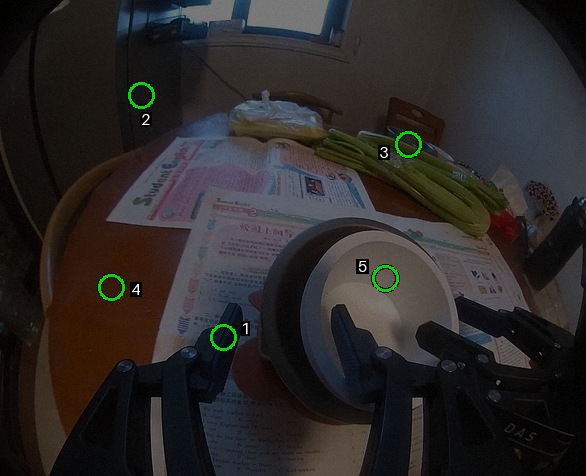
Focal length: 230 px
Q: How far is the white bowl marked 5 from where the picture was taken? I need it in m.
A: around 0.153 m
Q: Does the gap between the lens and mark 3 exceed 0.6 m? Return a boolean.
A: false
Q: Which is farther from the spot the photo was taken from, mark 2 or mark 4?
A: mark 2
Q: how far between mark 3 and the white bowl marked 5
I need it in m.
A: around 0.464 m
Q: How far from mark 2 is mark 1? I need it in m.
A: around 0.933 m
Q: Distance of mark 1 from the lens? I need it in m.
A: around 0.089 m
